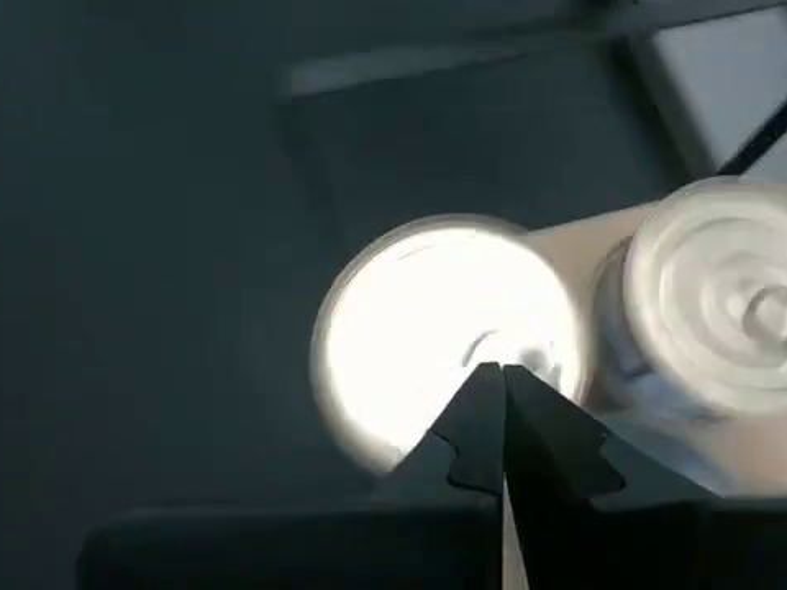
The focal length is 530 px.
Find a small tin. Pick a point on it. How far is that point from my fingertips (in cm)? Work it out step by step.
Where the fingertips would meet: pixel (507, 388), depth ≈ 10.9 cm
Small tin: pixel (446, 300), depth ≈ 17.8 cm
Forward = object depth − fingertip depth = 17.8 − 10.9 = 6.9 cm
Right of the fingertips ≈ -1.4 cm
Down from the fingertips ≈ -1.7 cm
Total distance = √(forward² + right² + down²) = √(6.9² + (-1.4)² + (-1.7)²) = 7.2 cm
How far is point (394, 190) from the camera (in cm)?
32.8
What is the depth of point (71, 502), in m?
0.261
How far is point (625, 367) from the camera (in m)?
0.194
